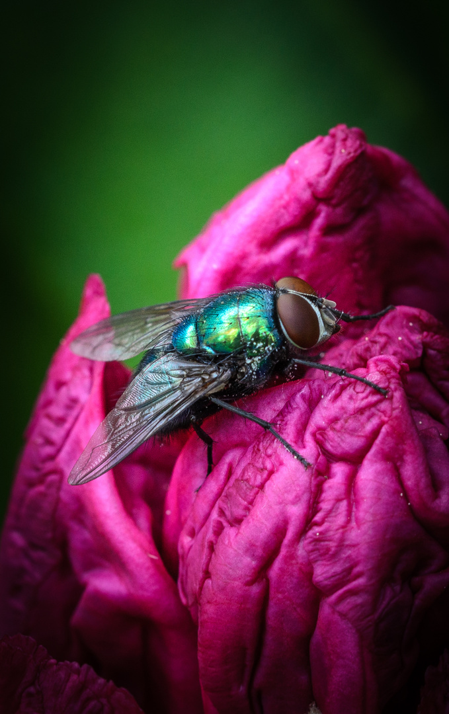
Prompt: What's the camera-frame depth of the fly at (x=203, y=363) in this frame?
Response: 3.3 cm.

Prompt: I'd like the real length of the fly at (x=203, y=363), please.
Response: 1.3 cm.

